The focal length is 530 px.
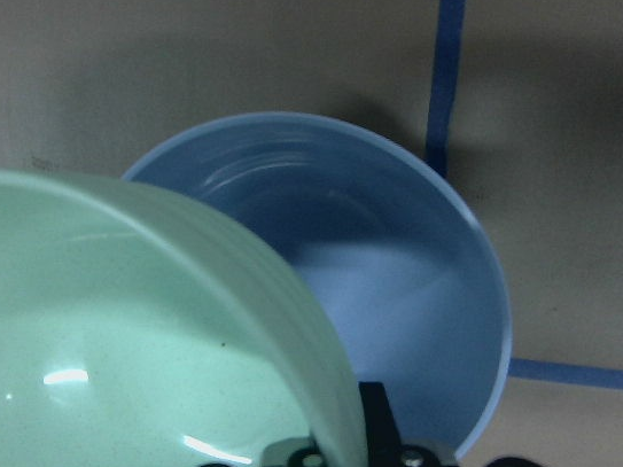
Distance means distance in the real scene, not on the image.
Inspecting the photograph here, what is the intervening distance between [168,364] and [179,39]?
0.140 meters

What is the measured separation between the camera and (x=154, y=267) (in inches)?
6.61

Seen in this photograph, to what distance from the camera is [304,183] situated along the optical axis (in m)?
0.229

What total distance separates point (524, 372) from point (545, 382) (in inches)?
0.42

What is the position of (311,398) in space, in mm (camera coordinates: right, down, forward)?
(0, 36, 117)

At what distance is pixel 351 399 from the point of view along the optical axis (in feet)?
0.441

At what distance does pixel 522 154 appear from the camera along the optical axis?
22.4cm

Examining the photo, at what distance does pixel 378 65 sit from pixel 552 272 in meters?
0.118

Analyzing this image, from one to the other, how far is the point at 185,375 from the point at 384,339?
96mm

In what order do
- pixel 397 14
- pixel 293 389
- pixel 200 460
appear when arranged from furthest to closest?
pixel 397 14 > pixel 200 460 > pixel 293 389

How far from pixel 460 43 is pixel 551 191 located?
0.073 meters

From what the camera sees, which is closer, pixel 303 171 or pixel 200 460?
pixel 200 460

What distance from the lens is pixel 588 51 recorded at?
0.690 feet

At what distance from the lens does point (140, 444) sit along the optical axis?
0.185m

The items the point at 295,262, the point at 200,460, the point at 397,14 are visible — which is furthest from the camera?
the point at 295,262

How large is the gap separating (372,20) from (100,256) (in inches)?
5.59

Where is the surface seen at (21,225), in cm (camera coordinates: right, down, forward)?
(-8.3, -0.2, 15.1)

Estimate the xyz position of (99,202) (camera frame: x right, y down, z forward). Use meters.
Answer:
(-0.048, -0.007, 0.120)

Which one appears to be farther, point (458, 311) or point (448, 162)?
point (448, 162)

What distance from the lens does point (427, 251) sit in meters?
0.223

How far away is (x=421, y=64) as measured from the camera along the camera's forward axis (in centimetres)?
22.0

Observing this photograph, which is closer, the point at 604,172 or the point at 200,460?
the point at 200,460

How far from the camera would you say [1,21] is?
9.49 inches
